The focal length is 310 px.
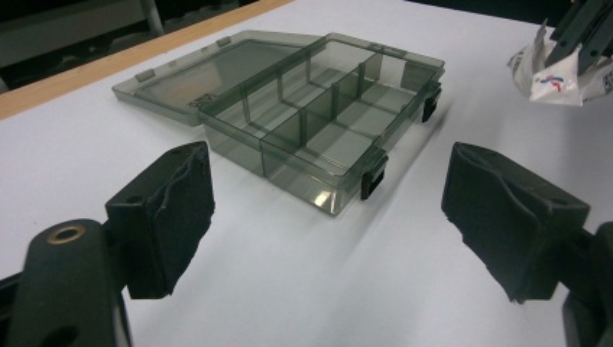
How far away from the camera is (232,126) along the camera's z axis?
0.220 metres

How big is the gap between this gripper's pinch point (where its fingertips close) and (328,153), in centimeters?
15.3

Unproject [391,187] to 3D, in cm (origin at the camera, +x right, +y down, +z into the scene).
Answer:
(6.4, 1.0, 23.8)

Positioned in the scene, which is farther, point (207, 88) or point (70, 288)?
point (207, 88)

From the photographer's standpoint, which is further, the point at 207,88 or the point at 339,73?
the point at 339,73

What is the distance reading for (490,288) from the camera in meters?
0.180

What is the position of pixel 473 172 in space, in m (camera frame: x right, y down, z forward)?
(0.046, 0.000, 0.086)

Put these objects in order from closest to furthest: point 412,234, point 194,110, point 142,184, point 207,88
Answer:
point 142,184
point 412,234
point 194,110
point 207,88

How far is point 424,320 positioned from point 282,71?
0.240m

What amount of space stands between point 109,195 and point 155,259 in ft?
0.630

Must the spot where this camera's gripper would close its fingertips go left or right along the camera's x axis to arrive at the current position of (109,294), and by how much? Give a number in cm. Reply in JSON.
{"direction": "left", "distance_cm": 4.3}

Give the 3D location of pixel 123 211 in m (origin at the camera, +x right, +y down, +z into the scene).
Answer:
(-0.040, 0.008, 0.068)

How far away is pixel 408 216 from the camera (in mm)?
219

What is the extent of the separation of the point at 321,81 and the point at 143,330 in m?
0.283

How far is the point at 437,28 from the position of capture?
1.599ft

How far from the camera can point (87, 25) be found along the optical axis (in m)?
1.580

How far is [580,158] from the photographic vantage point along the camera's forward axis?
0.264 meters

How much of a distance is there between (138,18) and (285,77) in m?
1.879

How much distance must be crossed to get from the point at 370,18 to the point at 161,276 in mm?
544

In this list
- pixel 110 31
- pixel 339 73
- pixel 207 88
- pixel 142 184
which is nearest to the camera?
pixel 142 184

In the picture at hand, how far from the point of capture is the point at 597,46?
0.540 ft

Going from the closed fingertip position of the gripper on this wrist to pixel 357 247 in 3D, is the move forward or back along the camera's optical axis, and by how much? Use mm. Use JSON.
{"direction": "forward", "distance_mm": 88}

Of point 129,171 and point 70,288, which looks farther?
point 129,171

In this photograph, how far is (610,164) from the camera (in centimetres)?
25.8

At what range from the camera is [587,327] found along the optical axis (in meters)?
0.058

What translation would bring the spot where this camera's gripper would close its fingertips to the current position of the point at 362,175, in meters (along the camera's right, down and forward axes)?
(0.027, -0.001, 0.097)

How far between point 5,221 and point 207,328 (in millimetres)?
166
